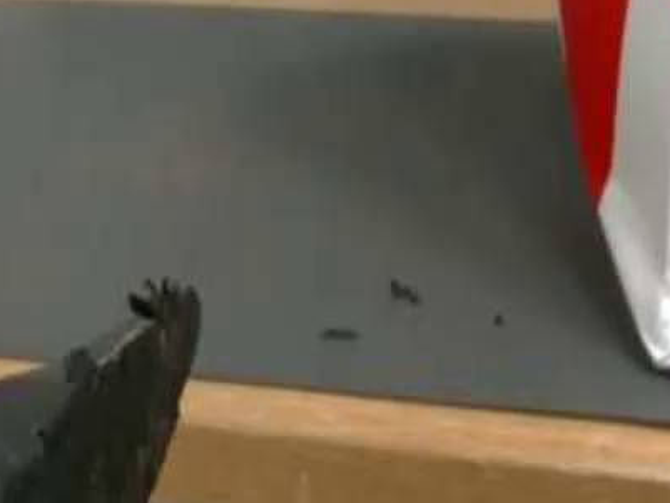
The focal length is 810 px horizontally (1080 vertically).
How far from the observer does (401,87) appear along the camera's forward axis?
47.5 cm

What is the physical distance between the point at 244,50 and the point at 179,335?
442 millimetres

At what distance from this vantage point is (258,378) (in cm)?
25.8

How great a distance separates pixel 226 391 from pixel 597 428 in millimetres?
113

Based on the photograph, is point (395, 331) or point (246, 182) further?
point (246, 182)

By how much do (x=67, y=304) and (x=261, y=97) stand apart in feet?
0.637

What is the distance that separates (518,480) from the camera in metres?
0.223

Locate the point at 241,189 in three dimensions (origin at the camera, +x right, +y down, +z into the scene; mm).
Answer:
(-39, -20, 374)

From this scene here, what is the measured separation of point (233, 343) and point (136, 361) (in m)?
0.163

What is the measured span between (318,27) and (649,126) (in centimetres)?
40.3

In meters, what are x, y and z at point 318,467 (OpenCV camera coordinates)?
(-0.004, 0.048, 0.242)

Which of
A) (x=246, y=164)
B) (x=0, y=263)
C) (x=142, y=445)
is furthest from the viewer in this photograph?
(x=246, y=164)

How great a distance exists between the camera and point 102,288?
0.314 meters

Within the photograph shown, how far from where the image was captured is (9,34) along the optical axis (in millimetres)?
610

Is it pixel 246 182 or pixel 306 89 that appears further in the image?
pixel 306 89

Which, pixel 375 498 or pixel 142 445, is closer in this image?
pixel 142 445

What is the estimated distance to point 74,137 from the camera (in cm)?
44.0

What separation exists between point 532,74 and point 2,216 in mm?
292

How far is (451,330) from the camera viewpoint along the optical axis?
0.883 feet

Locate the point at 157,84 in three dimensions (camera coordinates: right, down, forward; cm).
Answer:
(-9.9, -7.2, 50.0)

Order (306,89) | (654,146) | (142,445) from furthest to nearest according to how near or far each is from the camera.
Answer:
(306,89)
(654,146)
(142,445)

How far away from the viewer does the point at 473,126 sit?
419 millimetres

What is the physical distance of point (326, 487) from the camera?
0.244m
